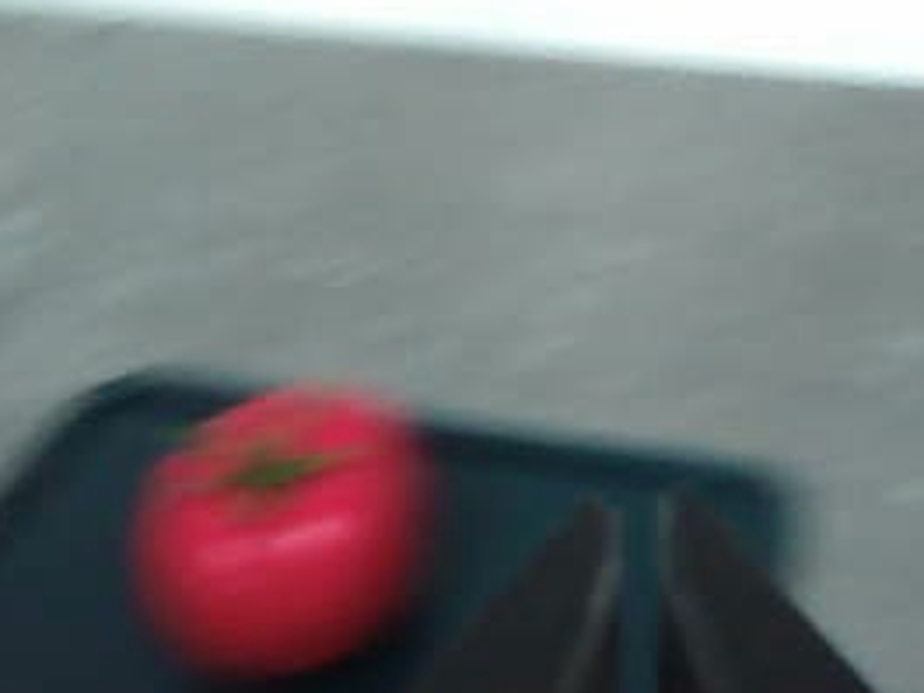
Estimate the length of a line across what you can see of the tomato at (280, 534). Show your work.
True span ≈ 7.9 cm
Endpoints: (280, 390), (280, 673)
Apparent span = 673 − 390 = 283 px
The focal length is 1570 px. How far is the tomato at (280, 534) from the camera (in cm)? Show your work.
Distance = focal length × true span ÷ apparent span = 1570 × 7.9 ÷ 283 = 43.8 cm
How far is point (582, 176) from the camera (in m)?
0.699
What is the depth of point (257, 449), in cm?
44.9
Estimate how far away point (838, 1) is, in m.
0.749
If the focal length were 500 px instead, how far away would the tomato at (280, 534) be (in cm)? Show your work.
Distance = focal length × true span ÷ apparent span = 500 × 7.9 ÷ 283 = 14.0 cm
